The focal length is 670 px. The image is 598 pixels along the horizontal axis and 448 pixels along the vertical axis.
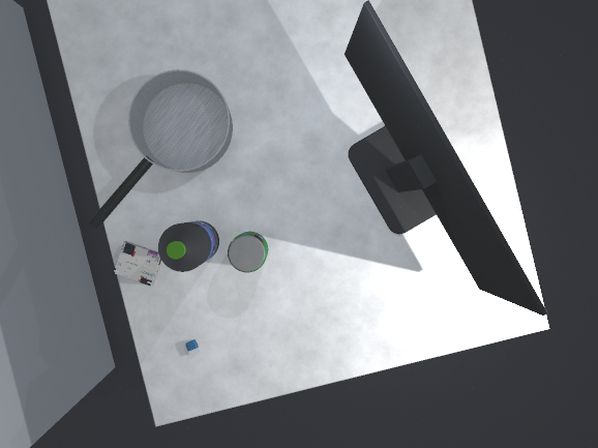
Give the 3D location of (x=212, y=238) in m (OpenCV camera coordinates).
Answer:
(-0.170, 0.029, 1.317)

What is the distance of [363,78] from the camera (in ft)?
4.163

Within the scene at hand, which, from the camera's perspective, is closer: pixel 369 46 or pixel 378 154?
pixel 369 46

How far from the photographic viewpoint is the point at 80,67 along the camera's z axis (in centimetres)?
142.4

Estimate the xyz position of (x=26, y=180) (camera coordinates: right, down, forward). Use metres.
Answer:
(-0.802, -0.128, 1.963)

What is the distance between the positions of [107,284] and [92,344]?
0.817ft

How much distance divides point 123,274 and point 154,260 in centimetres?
7.2

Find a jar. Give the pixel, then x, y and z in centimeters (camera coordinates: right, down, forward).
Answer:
[247,251], at (-10.0, 5.5, 130.7)

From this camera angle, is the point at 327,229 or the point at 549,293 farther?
the point at 549,293

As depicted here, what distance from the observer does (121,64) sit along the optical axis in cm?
142.6

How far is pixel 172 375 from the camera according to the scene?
144.4cm

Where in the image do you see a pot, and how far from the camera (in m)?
(174, 128), 1.428 m

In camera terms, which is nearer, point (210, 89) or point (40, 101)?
point (210, 89)

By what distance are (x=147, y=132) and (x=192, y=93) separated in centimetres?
12.8

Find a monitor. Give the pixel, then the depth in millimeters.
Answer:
(425,168), 1164 millimeters

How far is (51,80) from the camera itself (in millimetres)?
2337

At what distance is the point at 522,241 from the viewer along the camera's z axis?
145.3 centimetres

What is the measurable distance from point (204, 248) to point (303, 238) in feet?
0.993

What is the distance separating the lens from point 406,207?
4.712ft

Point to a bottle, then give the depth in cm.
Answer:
[187,245], 115.7 cm

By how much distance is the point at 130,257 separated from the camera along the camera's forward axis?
1409mm
